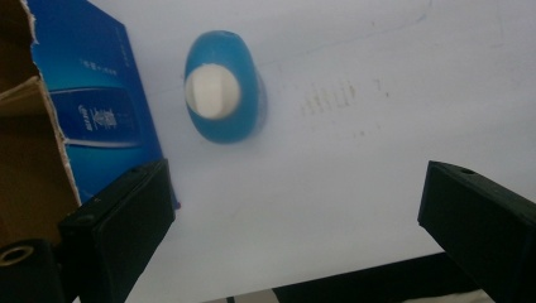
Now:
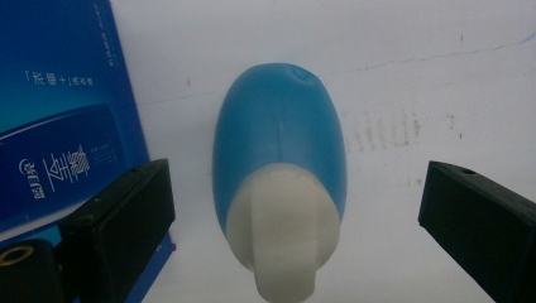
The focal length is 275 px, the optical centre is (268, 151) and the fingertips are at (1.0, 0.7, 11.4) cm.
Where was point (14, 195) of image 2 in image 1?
[75, 123]
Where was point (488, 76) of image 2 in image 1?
[399, 48]
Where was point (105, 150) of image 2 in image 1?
[126, 117]
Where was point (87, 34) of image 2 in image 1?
[112, 45]
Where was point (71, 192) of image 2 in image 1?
[105, 132]
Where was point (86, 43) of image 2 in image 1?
[110, 47]
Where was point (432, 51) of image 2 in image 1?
[353, 34]
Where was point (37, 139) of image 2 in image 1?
[87, 97]
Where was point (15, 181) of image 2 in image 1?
[76, 115]
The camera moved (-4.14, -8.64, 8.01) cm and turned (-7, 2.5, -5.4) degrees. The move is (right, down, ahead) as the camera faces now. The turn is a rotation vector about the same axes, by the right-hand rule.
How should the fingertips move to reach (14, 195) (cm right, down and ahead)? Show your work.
Match in image 1: (75, 123)
Lens distortion: small
Corrected for the turn = (75, 123) rotated by (7, -2.5, 5.4) degrees = (57, 67)
Parallax in y = 67 - 195 = -128 px
Pixels from centre = 67 - 151 = -84 px
Depth = (focal length * move down - pixels from centre * move ahead) / parallax = (275 * (-8.64) - (-84) * 8.01) / (-128) = (-2376 - (-672.84)) / (-128) = -1703.16 / (-128) = 13.3 cm
Right of the camera = (x - centre x) * depth / focal length = (14 - 268) * 13.3 / 275 = -12.3 cm
Down from the camera = (y - centre y) * depth / focal length = (195 - 151) * 13.3 / 275 = 2.1 cm
From the fingertips = (right, down, depth) - fingertips = (-12.3, 2.1, 13.3) - (1.0, 0.7, 11.4) = (-13.3, 1.4, 1.9) cm
Would closing now pinch that exact spot? no
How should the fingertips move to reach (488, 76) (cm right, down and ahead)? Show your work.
Match in image 1: (399, 48)
Lens distortion: small
Corrected for the turn = (399, 48) rotated by (7, -2.5, 5.4) degrees = (402, 23)
Parallax in x = 402 - 488 = -86 px
Pixels from centre = 402 - 268 = 134 px
Depth = (focal length * move right - pixels from centre * move ahead) / parallax = (275 * (-4.14) - 134 * 8.01) / (-86) = (-1138.5 - 1073.34) / (-86) = -2211.84 / (-86) = 25.7 cm
Right of the camera ~ 20.8 cm
Down from the camera ~ -7.1 cm
From the fingertips = (right, down, depth) - fingertips = (20.8, -7.1, 25.7) - (1.0, 0.7, 11.4) = (19.8, -7.8, 14.3) cm
Would closing now pinch that exact spot? no
